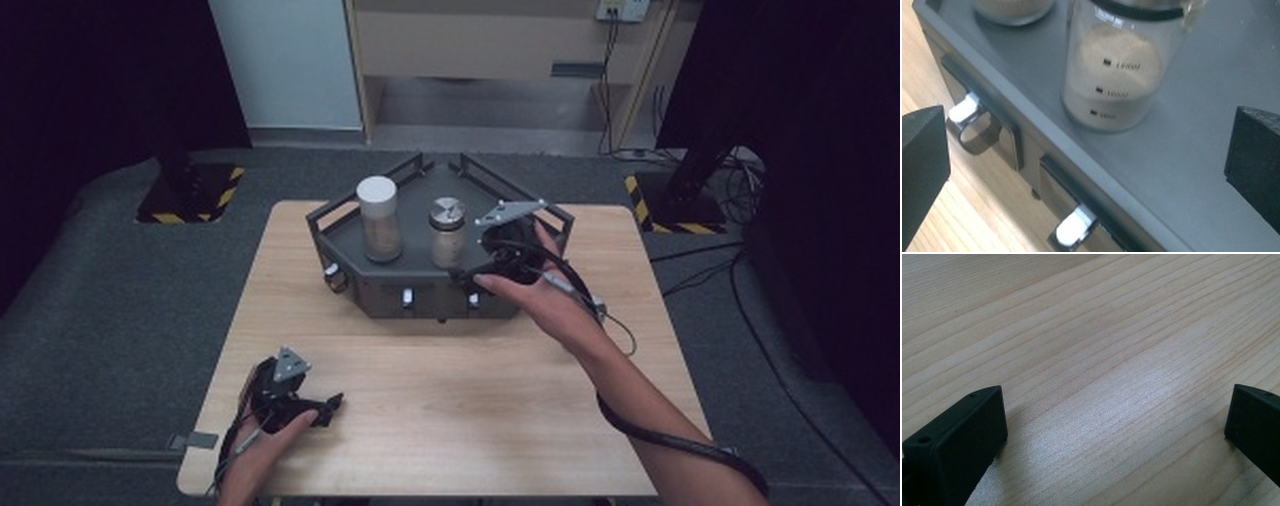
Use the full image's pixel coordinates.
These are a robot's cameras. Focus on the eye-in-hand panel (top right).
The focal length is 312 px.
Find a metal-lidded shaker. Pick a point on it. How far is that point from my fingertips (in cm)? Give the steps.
Where the fingertips would meet: at (1083, 121), depth ≈ 11.2 cm
Metal-lidded shaker: at (1128, 33), depth ≈ 12.3 cm
Ahead = object depth − fingertip depth = 12.3 − 11.2 = 1.1 cm
Right of the fingertips ≈ 1.9 cm
Down from the fingertips ≈ -3.4 cm
Total distance = √(ahead² + right² + down²) = √(1.1² + 1.9² + (-3.4)²) = 4.0 cm
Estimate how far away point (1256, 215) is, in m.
0.160
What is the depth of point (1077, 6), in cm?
13.3
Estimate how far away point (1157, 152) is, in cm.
17.7
